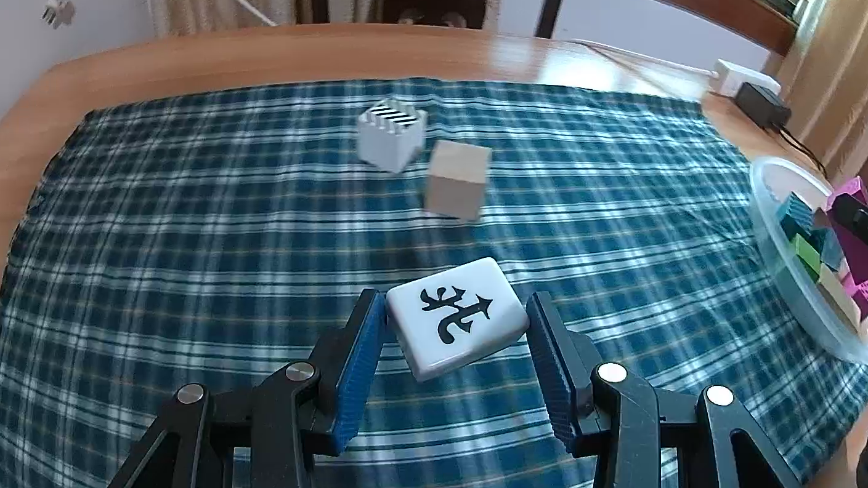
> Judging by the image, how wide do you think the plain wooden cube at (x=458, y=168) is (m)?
About 0.029 m.
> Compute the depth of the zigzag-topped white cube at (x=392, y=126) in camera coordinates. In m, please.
About 0.211 m from the camera.
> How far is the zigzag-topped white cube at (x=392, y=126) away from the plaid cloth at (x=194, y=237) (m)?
Estimated: 0.130 m.
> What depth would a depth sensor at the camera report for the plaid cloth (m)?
Close to 0.172 m.
